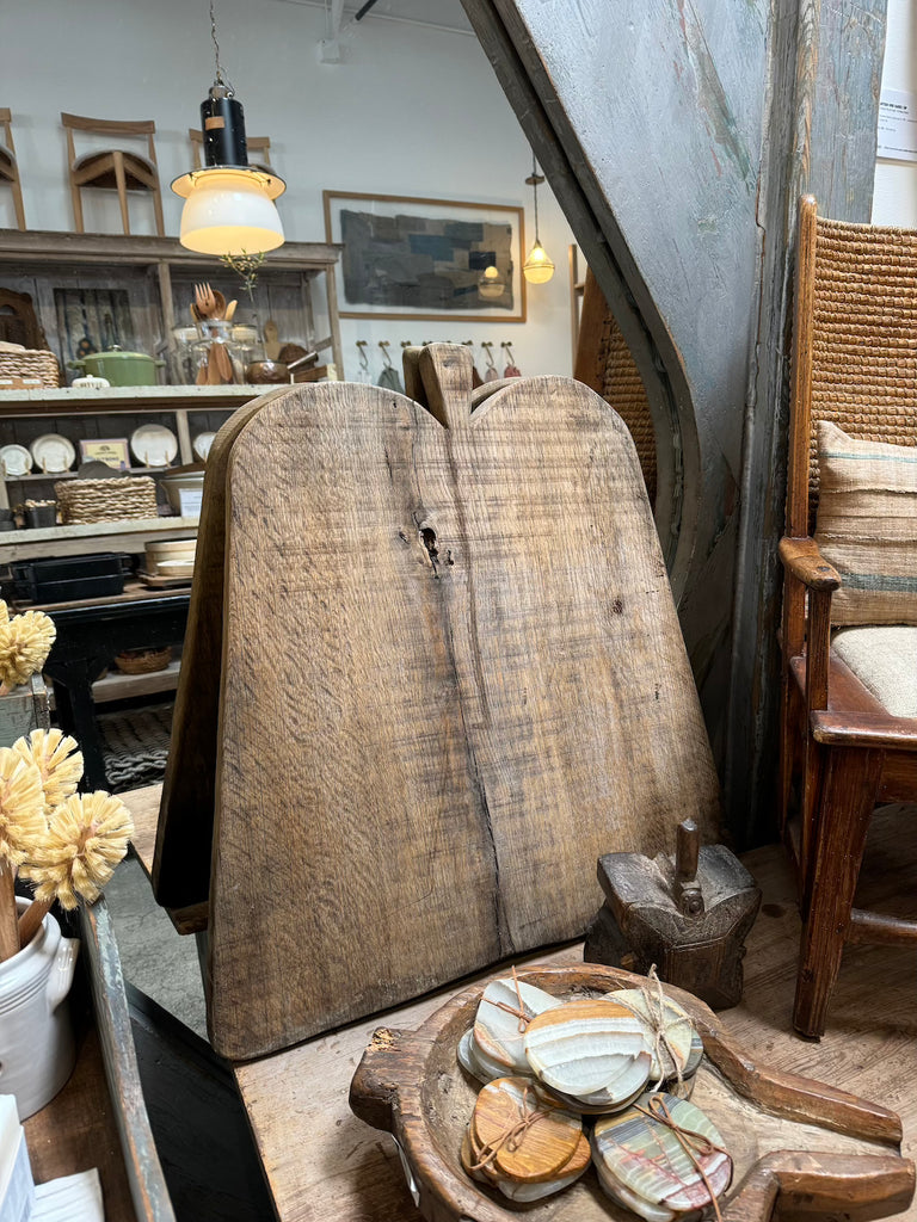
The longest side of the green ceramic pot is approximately 0.28m.
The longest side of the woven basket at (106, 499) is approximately 0.29m.
